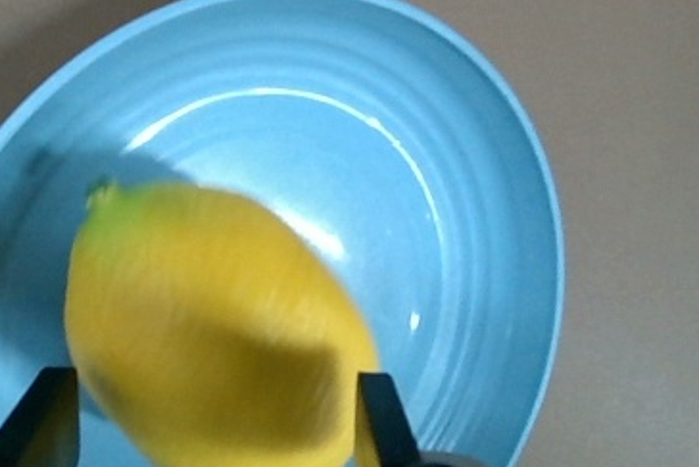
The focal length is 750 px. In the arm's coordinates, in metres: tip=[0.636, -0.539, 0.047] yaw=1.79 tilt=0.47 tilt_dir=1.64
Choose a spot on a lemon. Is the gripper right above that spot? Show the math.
Lemon: at (216, 339)
Going straight down, the gripper lands at: (216, 428)
Offset right in the image ~ -0.004 m
Offset up in the image ~ 0.027 m
Image right, in the arm's axes = (cos(yaw), sin(yaw)) = (cos(1.79), sin(1.79)) = (-0.217, 0.976)
Image up, in the arm's axes = (-sin(yaw), cos(yaw)) = (-0.976, -0.217)
Move = offset right * image right + offset up * image up = -0.004 * (-0.217, 0.976) + 0.027 * (-0.976, -0.217) = (-0.025, -0.010) m
Goal = tip + move = (0.636, -0.539) + (-0.025, -0.010) = (0.611, -0.549) m
Distance to move = sqrt((-0.025)**2 + (-0.010)**2) = 0.027 m
Lined up (within 0.02 m)? 0.027 >= 0.02, so no
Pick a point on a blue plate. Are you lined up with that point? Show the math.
Blue plate: at (327, 100)
Going straight down, the gripper lands at: (216, 428)
Offset right in the image ~ 0.055 m
Offset up in the image ~ 0.067 m
Image right, in the arm's axes = (cos(yaw), sin(yaw)) = (cos(1.79), sin(1.79)) = (-0.217, 0.976)
Image up, in the arm's axes = (-sin(yaw), cos(yaw)) = (-0.976, -0.217)
Move = offset right * image right + offset up * image up = 0.055 * (-0.217, 0.976) + 0.067 * (-0.976, -0.217) = (-0.077, 0.039) m
Goal = tip + move = (0.636, -0.539) + (-0.077, 0.039) = (0.559, -0.500) m
Distance to move = sqrt((-0.077)**2 + 0.039**2) = 0.086 m
Lined up (within 0.02 m)? 0.086 >= 0.02, so no
